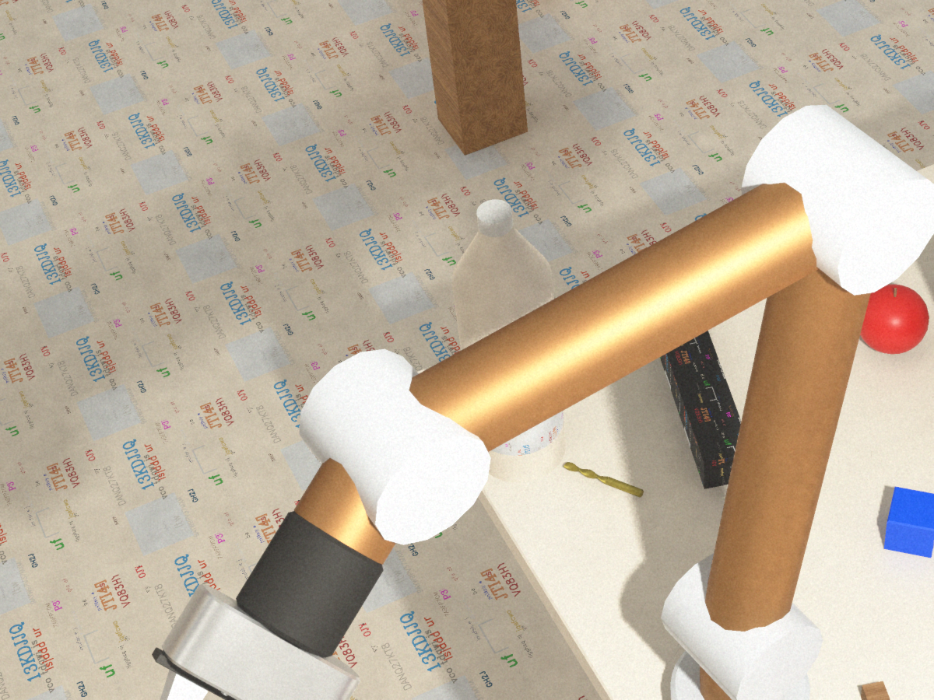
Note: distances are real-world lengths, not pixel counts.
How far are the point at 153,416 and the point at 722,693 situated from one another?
151.6 centimetres

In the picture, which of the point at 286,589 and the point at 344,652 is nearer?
the point at 286,589

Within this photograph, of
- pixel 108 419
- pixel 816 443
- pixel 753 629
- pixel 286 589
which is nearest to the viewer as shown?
pixel 286 589

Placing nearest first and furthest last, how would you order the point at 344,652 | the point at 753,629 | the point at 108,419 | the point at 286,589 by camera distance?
the point at 286,589
the point at 753,629
the point at 344,652
the point at 108,419

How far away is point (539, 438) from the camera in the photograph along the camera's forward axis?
5.850 ft

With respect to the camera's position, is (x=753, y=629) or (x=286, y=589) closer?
(x=286, y=589)

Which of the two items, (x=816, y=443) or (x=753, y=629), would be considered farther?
(x=753, y=629)

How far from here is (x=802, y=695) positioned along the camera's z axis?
1594mm

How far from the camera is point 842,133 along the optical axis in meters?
1.242

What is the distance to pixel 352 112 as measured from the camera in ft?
10.995

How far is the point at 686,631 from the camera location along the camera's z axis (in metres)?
1.536

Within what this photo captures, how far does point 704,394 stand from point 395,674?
0.883 metres

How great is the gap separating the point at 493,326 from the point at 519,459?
0.595 ft

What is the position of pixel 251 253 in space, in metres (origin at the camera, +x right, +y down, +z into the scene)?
(-0.351, -0.158, 3.131)

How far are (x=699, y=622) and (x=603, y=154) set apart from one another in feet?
5.832

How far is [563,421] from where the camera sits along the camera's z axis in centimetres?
182.0

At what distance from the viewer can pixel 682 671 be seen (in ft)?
5.319

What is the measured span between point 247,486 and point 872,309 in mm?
1202

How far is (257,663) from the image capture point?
121.9 cm

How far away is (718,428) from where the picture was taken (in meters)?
1.793

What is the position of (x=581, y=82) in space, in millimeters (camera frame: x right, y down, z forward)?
(199, -467, 3349)

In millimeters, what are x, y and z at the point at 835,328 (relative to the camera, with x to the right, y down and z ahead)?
(249, -14, 1294)

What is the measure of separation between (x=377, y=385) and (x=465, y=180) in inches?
78.26
